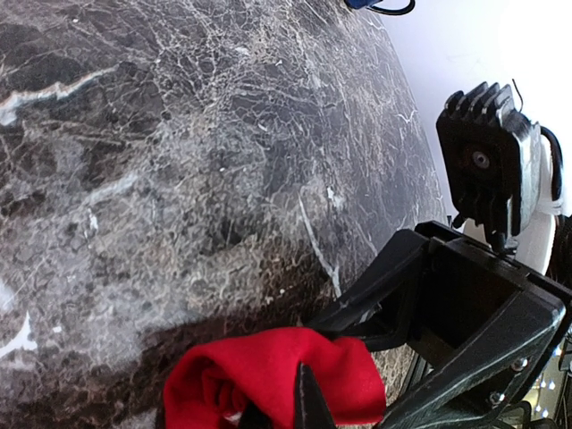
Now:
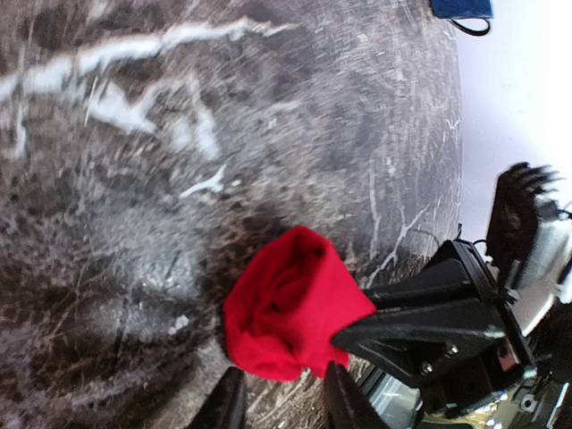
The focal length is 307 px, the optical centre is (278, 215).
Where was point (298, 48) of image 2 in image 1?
[123, 96]
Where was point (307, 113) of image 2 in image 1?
[158, 184]
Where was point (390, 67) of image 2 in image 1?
[298, 76]
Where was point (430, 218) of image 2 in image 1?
hidden
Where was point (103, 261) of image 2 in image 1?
out of view
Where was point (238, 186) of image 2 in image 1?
[62, 332]
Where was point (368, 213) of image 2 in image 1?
[316, 271]
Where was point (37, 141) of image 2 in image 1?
out of view
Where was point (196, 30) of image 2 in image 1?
out of view
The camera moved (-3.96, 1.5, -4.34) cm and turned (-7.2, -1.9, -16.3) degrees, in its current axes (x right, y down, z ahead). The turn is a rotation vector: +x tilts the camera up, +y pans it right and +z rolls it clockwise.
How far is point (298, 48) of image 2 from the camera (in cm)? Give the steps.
In image 1: (123, 96)
Lens distortion: too large to triangulate
Depth by eye: about 11.8 cm
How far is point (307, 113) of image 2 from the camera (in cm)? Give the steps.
In image 1: (158, 184)
Lens distortion: too large to triangulate
Depth by eye: about 12.8 cm
